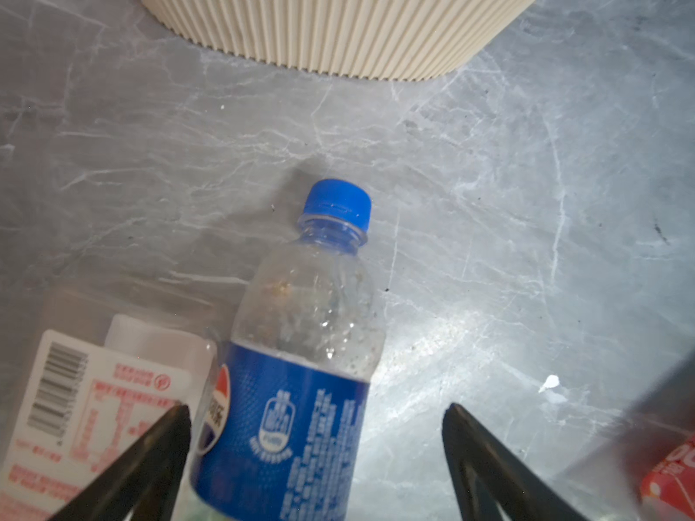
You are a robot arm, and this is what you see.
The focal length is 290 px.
Operator: In which direction and by how much should the end effector translate sideways to align with the cream slotted bin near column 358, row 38? Roughly is fine.
Robot: 2 cm to the right.
Operator: Tool tip moves 20 cm along its heading. Still short of the cream slotted bin afterwards? True or false?
Robot: False.
Operator: What side-to-side motion aligns the claw with the blue cap? Roughly is fine.
Robot: 1 cm to the right.
Operator: Along the gripper's forward direction, how far do the fingertips have left to the blue cap? Roughly is fine.
Robot: ~6 cm.
Operator: What move in the gripper's own frame would carry the fingertips to the blue-labelled bottle? Roughly is fine.
Robot: 1 cm to the left; 1 cm up; 0 cm back.
